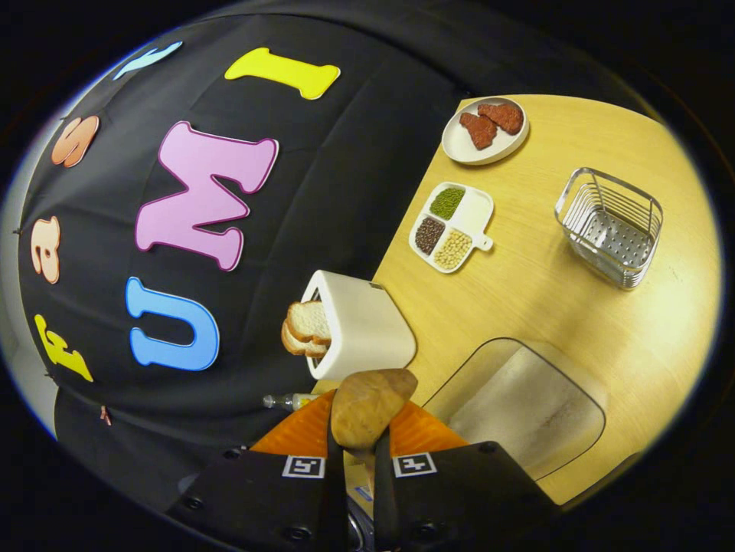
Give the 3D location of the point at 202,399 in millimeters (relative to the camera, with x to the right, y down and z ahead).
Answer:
(-551, 469, 585)

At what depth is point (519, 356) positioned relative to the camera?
244 mm

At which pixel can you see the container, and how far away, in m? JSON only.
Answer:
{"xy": [522, 402], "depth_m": 0.210}

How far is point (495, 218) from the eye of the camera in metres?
0.33

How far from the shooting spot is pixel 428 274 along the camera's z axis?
0.44 meters

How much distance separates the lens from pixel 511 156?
0.31 m

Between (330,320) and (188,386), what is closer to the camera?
(330,320)

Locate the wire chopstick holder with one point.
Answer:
(610, 226)

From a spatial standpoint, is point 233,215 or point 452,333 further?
point 233,215

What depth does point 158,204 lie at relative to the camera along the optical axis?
1.276 ft

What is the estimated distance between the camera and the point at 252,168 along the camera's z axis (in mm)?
466

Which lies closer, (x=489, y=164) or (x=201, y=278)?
(x=489, y=164)

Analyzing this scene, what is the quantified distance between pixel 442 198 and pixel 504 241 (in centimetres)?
16.9

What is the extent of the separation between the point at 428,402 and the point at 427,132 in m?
0.76

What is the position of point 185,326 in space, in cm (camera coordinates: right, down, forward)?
(-48.0, 14.9, 50.6)

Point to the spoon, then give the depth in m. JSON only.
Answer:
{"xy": [369, 406], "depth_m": 0.092}

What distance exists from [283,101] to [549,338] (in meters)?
0.73

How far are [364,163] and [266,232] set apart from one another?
31.3cm

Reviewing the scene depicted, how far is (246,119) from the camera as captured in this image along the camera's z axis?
1.353 feet

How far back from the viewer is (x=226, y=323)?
0.56 meters

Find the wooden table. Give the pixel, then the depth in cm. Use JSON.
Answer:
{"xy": [553, 307], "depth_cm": 23.3}
